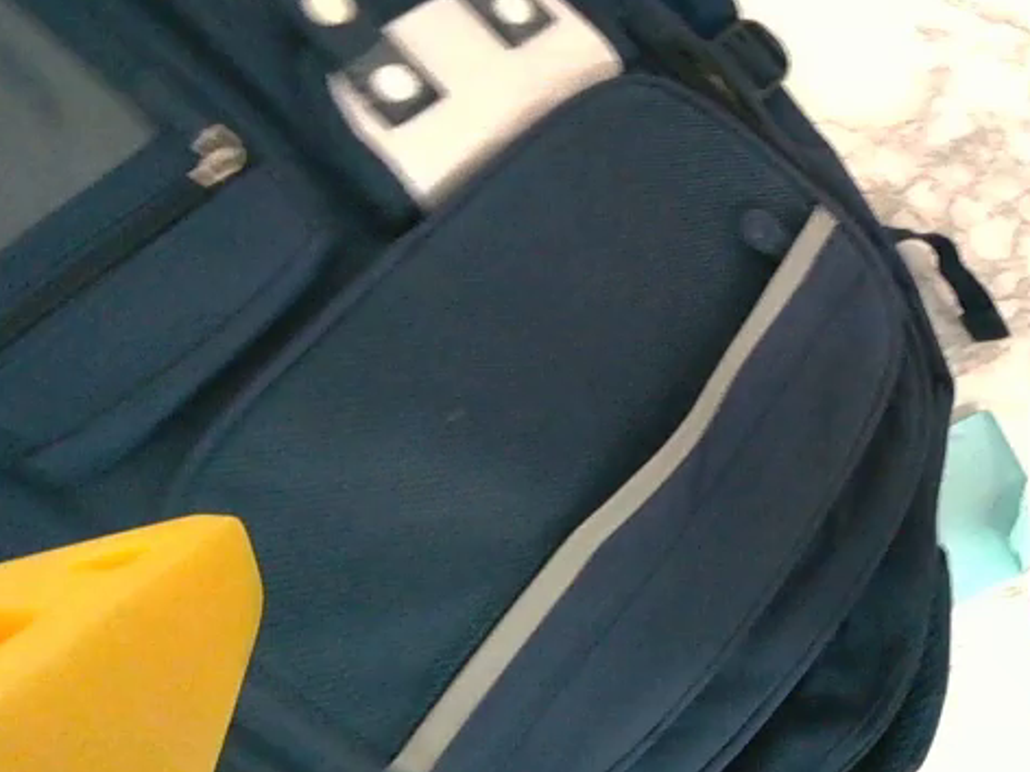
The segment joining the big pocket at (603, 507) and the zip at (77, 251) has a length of 18.4 cm.
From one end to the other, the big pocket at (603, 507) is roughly 23.8 cm.
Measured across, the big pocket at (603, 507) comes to 16.7 cm.
